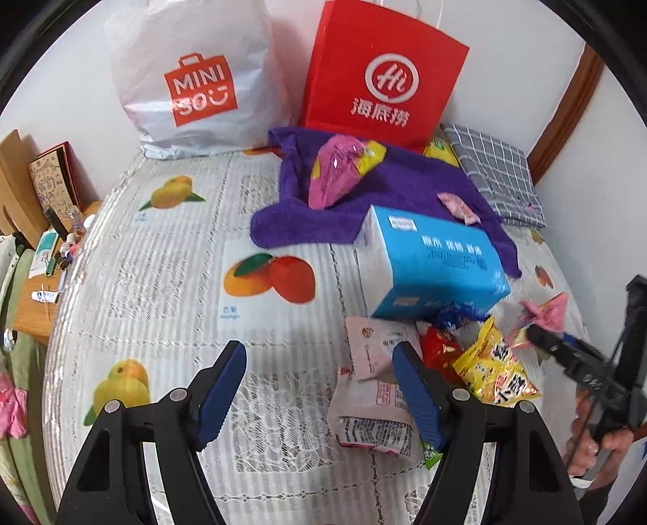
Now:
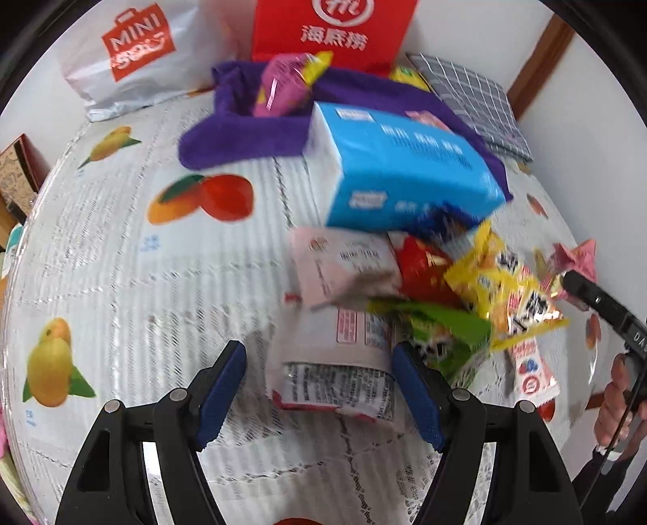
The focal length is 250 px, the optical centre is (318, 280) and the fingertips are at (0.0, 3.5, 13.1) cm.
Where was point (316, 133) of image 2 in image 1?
[370, 233]
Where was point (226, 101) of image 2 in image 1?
[290, 182]
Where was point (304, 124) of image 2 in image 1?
[358, 220]
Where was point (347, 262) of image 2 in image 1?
[387, 348]
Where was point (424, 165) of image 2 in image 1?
[450, 273]
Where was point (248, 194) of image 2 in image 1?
[311, 280]
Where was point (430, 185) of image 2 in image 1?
[452, 291]
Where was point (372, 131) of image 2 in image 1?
[415, 241]
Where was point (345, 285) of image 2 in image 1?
[385, 366]
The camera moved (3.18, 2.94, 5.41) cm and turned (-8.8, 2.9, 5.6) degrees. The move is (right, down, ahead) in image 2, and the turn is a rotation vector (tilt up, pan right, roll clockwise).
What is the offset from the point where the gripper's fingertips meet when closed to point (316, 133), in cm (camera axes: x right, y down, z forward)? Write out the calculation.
Match in image 1: (370, 233)
Lens distortion: too large to triangulate
Depth by eye ≈ 15.9 cm
Right of the camera ≈ -0.2 cm
Down from the camera ≈ -10.7 cm
From the fingertips = (right, down, depth) - fingertips = (-0.2, -10.7, 15.9) - (0.0, 3.5, 13.1) = (-0.2, -14.2, 2.8) cm
Is that point where the fingertips would close? no
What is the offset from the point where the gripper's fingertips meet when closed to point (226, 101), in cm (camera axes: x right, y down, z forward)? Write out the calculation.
Match in image 1: (290, 182)
Lens distortion: too large to triangulate
Depth by eye ≈ 17.3 cm
Right of the camera ≈ -8.4 cm
Down from the camera ≈ -16.5 cm
From the fingertips = (right, down, depth) - fingertips = (-8.4, -16.5, 17.3) - (0.0, 3.5, 13.1) = (-8.4, -20.0, 4.2) cm
Is that point where the fingertips would close? no
